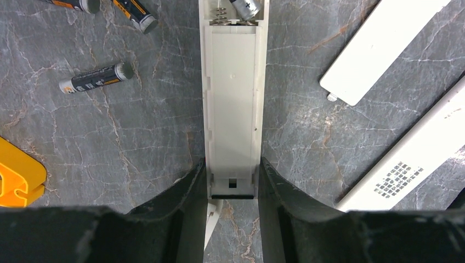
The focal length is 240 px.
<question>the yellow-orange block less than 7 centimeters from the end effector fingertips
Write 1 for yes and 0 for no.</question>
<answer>0</answer>
